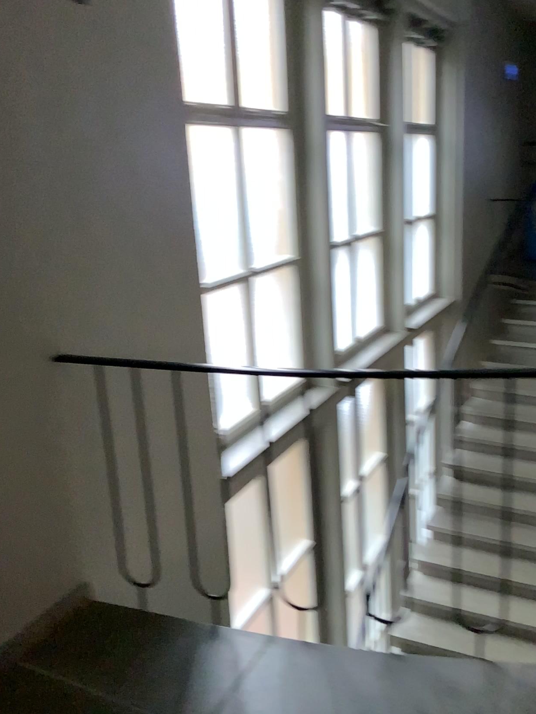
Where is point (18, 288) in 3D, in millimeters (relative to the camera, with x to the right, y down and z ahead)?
(-784, -217, 2164)

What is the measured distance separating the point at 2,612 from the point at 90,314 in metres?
1.02

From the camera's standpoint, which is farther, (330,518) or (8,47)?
(330,518)

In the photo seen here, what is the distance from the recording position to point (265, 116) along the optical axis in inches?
160

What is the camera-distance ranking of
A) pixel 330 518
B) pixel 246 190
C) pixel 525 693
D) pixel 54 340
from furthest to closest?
1. pixel 330 518
2. pixel 246 190
3. pixel 54 340
4. pixel 525 693

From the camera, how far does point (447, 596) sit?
2.12 metres

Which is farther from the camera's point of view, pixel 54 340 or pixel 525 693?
pixel 54 340

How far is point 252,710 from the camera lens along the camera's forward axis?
1961 mm

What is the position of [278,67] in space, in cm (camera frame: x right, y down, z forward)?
(7, -178, 417)

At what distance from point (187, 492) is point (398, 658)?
1.25 m

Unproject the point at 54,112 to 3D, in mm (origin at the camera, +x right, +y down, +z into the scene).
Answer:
(-697, -798, 2229)

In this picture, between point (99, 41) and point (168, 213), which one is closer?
point (99, 41)

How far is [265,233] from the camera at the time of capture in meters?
4.16

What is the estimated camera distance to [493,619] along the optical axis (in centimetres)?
210

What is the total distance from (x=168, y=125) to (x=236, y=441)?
5.83 feet

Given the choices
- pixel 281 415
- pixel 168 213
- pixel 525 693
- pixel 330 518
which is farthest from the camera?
pixel 330 518

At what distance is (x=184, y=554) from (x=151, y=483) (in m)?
0.48

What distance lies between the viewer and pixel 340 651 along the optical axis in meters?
2.15

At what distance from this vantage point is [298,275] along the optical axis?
4.54 meters

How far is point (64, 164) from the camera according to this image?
2.29m

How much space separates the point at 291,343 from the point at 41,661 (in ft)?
9.00

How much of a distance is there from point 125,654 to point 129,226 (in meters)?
1.51

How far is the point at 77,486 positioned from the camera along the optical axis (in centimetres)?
249
